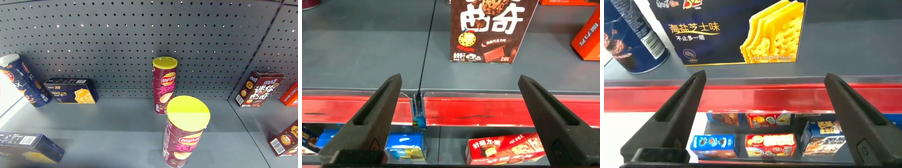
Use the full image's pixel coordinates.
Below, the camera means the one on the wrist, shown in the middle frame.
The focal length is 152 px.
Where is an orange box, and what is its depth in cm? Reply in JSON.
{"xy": [588, 37], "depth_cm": 24.3}
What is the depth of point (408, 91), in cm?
21.2
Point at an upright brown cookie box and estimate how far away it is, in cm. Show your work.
Location: (488, 30)
Opposite edges: (451, 31), (525, 31)
Apparent size = 525 - 451 = 74 px
Actual size ≈ 10.8 cm
Depth = focal length × actual size / apparent size = 152 × 10.8 / 74 = 22.2 cm
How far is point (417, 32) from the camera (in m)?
0.291
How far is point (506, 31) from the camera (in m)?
0.214
